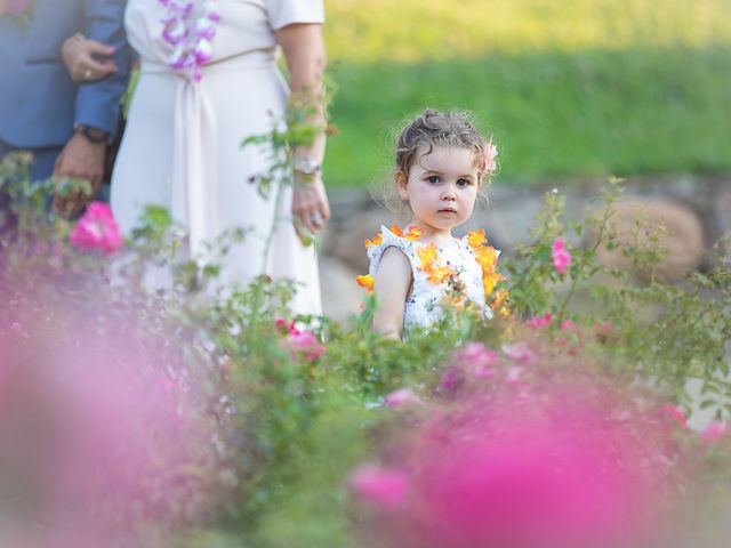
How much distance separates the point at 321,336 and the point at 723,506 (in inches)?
53.3

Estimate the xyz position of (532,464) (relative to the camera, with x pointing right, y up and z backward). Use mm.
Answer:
(215, -245, -3293)

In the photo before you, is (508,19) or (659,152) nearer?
(659,152)

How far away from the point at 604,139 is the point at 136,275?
40.1 ft

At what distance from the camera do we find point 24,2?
24.2ft

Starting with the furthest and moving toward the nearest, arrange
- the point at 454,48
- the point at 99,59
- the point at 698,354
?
the point at 454,48
the point at 99,59
the point at 698,354

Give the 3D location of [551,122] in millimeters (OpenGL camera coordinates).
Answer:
(1198, 977, -16531)

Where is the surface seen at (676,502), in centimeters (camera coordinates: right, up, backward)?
(49, -36, -404)

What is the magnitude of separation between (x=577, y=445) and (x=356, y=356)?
0.86 m

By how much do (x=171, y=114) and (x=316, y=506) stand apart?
12.2 ft

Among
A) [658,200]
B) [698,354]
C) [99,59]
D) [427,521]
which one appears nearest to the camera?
[427,521]

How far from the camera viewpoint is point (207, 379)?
415 centimetres

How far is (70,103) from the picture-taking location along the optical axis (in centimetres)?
753

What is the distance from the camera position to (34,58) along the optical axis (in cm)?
745

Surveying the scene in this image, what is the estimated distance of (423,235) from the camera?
20.0ft

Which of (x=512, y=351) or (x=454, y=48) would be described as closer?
(x=512, y=351)

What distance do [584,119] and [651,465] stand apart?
12.5 meters

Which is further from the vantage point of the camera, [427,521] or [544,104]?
[544,104]

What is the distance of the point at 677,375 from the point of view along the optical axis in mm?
5008

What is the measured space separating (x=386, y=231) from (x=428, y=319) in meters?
0.30

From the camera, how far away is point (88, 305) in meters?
4.18

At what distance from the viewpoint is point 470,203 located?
6.08 metres

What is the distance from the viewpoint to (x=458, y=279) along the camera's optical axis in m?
5.75
